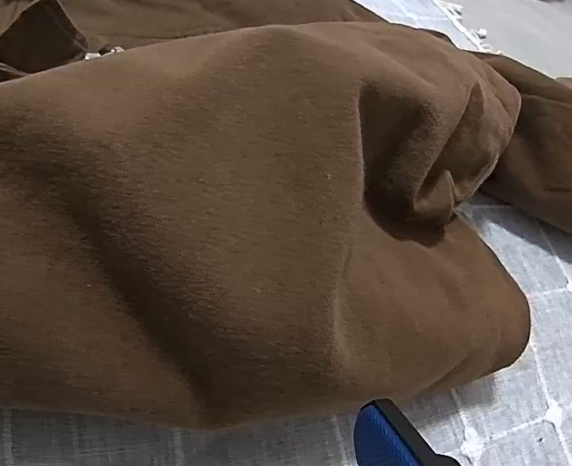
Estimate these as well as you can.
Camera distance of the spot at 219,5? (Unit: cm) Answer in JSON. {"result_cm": 35}
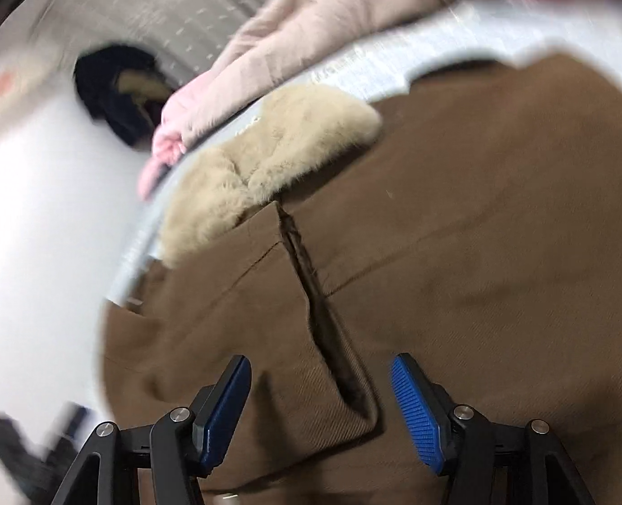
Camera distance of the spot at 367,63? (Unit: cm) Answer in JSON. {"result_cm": 34}
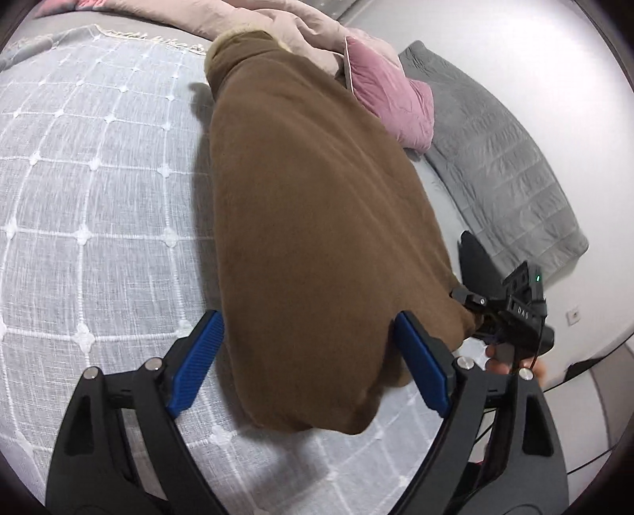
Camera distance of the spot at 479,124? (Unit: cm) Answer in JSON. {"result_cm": 99}
